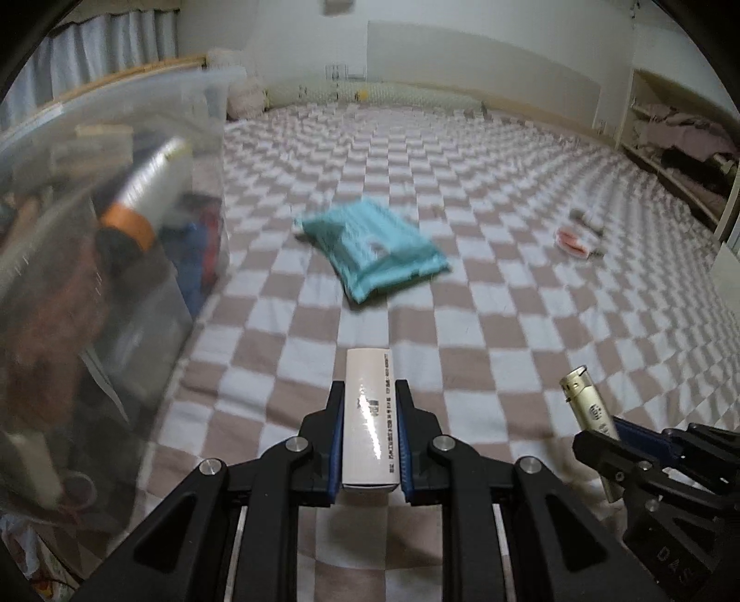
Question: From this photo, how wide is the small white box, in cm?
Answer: 1.9 cm

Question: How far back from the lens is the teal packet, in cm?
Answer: 23.8 cm

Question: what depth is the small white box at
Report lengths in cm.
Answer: 9.7 cm

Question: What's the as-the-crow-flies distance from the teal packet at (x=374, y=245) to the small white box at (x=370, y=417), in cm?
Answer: 17.2 cm

